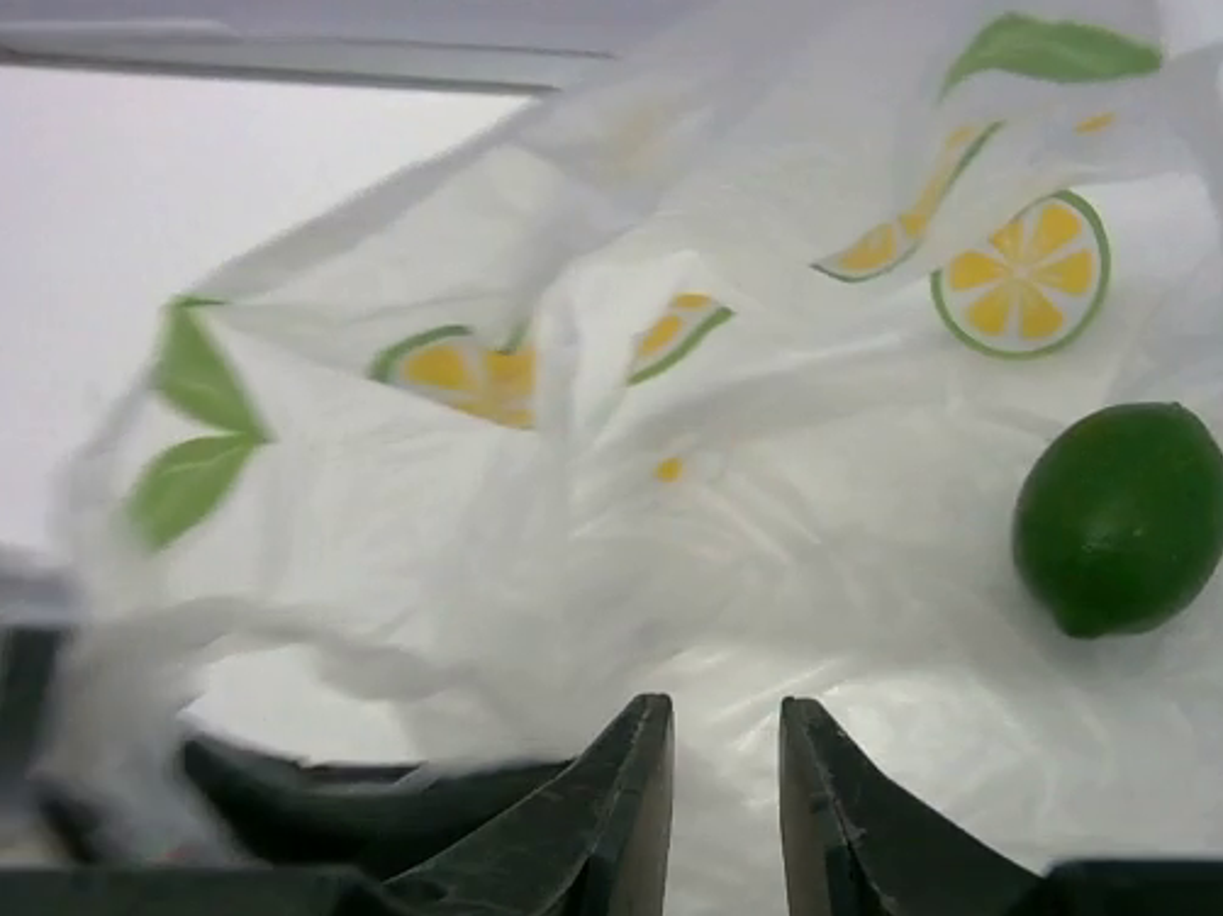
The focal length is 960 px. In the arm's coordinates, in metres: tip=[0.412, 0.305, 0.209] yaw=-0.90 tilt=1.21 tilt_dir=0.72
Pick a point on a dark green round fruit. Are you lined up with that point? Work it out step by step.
Dark green round fruit: at (1121, 517)
Going straight down, the gripper lands at: (798, 840)
Gap right in the image ≈ 0.106 m
Gap up in the image ≈ 0.091 m
Image right, in the arm's axes = (cos(yaw), sin(yaw)) = (cos(-0.90), sin(-0.90)) = (0.622, -0.783)
Image up, in the arm's axes = (-sin(yaw), cos(yaw)) = (0.783, 0.622)
Move = gap right · image right + gap up · image up = 0.106 · (0.622, -0.783) + 0.091 · (0.783, 0.622) = (0.137, -0.026) m
Goal = tip + move = (0.412, 0.305) + (0.137, -0.026) = (0.549, 0.279) m
Length of the move = √(0.137² + (-0.026)²) = 0.139 m
Lined up (within 0.02 m)? 0.139 ≥ 0.02, so no
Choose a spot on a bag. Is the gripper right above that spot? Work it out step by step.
Bag: at (756, 466)
Going straight down, the gripper lands at: (798, 840)
Gap right in the image ≈ -0.012 m
Gap up in the image ≈ 0.139 m
Image right, in the arm's axes = (cos(yaw), sin(yaw)) = (cos(-0.90), sin(-0.90)) = (0.622, -0.783)
Image up, in the arm's axes = (-sin(yaw), cos(yaw)) = (0.783, 0.622)
Move = gap right · image right + gap up · image up = -0.012 · (0.622, -0.783) + 0.139 · (0.783, 0.622) = (0.101, 0.096) m
Goal = tip + move = (0.412, 0.305) + (0.101, 0.096) = (0.513, 0.401) m
Length of the move = √(0.101² + 0.096²) = 0.139 m
Lined up (within 0.02 m)? 0.139 ≥ 0.02, so no
